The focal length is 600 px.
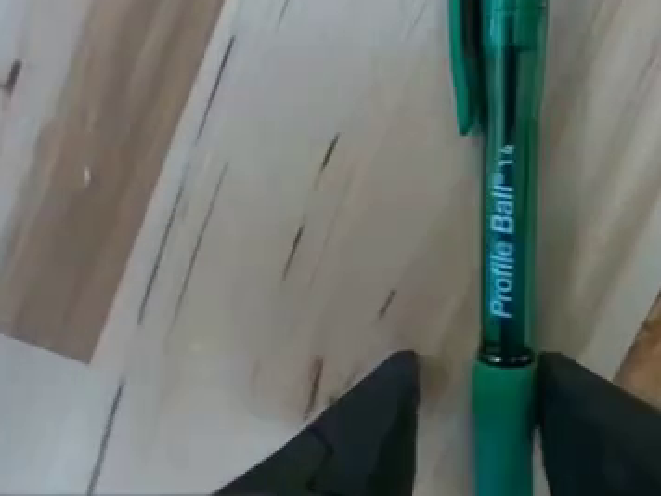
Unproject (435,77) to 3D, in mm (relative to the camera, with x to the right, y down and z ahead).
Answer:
(17, -27, 96)

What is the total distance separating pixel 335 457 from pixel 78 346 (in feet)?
0.19

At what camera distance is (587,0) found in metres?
0.09

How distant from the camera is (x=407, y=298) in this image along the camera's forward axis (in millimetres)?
103

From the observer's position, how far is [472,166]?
98 mm

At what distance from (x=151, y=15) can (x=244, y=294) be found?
0.146ft

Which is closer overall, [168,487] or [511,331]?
[511,331]

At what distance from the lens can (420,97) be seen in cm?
9.6

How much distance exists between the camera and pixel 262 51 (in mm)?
97

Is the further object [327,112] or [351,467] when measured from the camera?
[327,112]

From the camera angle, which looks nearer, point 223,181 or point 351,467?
point 351,467

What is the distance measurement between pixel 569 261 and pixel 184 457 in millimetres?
76

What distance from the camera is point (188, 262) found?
0.339ft

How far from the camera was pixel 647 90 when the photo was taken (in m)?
0.09

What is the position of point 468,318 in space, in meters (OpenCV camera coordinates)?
(0.024, 0.012, 0.103)

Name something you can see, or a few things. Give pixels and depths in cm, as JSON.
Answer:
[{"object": "green pen", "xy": [504, 218], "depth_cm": 8.8}]

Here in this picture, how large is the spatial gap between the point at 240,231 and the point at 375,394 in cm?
3.6

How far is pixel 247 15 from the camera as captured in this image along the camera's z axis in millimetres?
96
